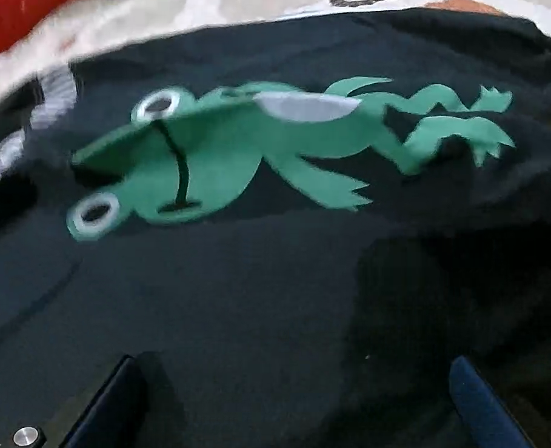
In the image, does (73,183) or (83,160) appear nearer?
(83,160)

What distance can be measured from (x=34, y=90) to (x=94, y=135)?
14.1 centimetres

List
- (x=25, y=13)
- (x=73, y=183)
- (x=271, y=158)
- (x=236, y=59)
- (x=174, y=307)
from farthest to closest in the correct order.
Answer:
(x=25, y=13), (x=236, y=59), (x=73, y=183), (x=271, y=158), (x=174, y=307)

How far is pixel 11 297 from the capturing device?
13.8 centimetres

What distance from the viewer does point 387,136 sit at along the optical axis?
0.396 feet

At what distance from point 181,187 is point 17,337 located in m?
0.098

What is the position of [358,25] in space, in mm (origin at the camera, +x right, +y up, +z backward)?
(53, 132, -219)

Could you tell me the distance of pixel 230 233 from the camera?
0.136 meters

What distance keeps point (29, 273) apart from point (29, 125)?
0.149 m

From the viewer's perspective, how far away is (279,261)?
123mm

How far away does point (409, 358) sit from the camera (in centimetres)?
9.5

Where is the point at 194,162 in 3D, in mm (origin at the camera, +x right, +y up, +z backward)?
(-34, 26, -155)

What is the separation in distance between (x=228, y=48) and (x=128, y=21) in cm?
23.8

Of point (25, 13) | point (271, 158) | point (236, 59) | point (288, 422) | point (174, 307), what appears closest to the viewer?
point (288, 422)

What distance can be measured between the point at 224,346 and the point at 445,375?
0.066 metres

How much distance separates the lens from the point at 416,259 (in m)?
0.112

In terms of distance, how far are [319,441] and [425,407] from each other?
0.031 metres

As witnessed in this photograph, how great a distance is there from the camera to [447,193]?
0.368 ft

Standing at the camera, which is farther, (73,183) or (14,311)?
(73,183)

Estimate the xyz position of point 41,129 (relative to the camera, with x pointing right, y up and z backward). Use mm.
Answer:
(-154, 64, -206)

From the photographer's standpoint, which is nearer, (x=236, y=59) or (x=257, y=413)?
(x=257, y=413)

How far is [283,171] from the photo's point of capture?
14.2 centimetres

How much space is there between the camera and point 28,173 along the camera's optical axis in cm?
17.4
